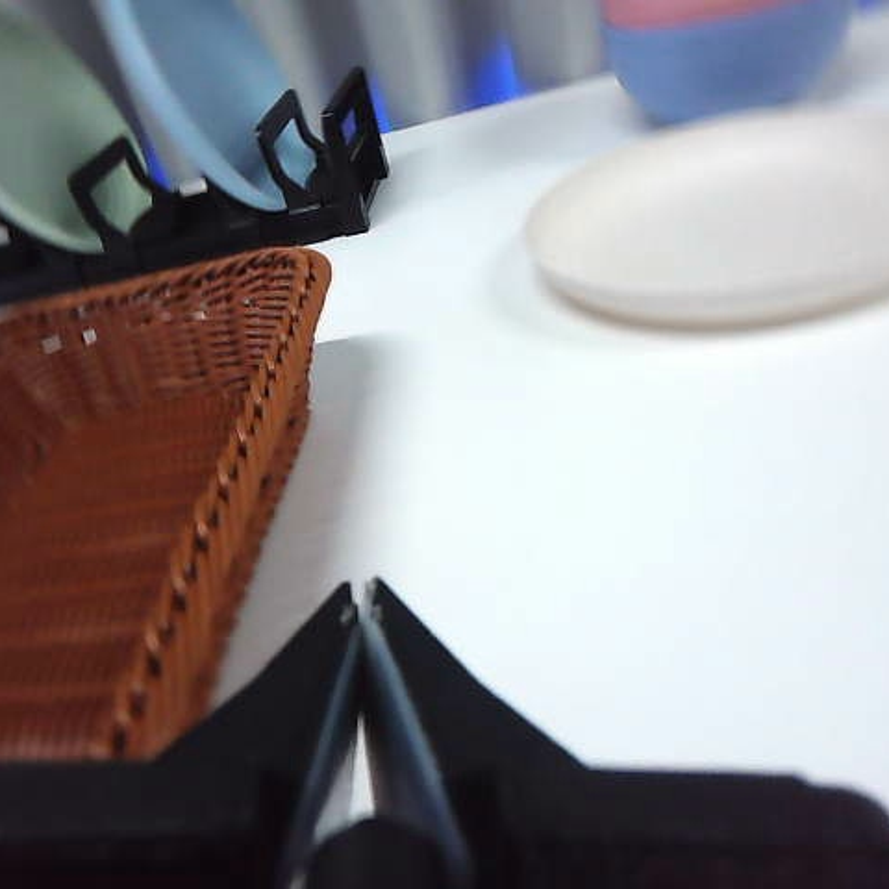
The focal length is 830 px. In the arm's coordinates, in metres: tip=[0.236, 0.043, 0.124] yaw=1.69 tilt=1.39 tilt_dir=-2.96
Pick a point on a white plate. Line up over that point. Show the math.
White plate: pixel (736, 215)
Spot straight below the gripper: below the image
Error right in the image ≈ 0.166 m
Error up in the image ≈ 0.329 m
Image right, in the arm's axes = (cos(yaw), sin(yaw)) = (cos(1.69), sin(1.69)) = (-0.119, 0.993)
Image up, in the arm's axes = (-sin(yaw), cos(yaw)) = (-0.993, -0.119)
Move = error right · image right + error up · image up = 0.166 · (-0.119, 0.993) + 0.329 · (-0.993, -0.119) = (-0.346, 0.126) m
Target = tip + move = (0.236, 0.043) + (-0.346, 0.126) = (-0.110, 0.169) m
Distance to move = √((-0.346)² + 0.126²) = 0.368 m
Lined up before moving (within 0.02 m)? 0.368 ≥ 0.02, so no
